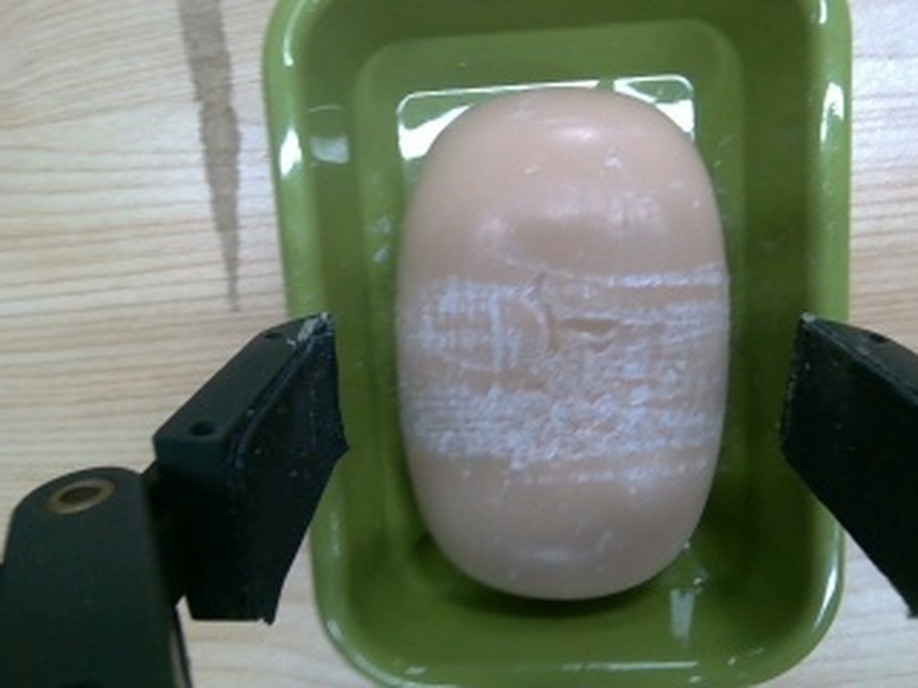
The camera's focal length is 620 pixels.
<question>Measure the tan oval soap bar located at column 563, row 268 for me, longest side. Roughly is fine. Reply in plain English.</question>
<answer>Probably 7 centimeters.</answer>
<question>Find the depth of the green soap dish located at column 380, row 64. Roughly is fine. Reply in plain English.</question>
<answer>Somewhere near 12 centimeters.</answer>
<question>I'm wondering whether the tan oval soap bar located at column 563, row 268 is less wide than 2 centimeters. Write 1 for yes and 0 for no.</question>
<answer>0</answer>
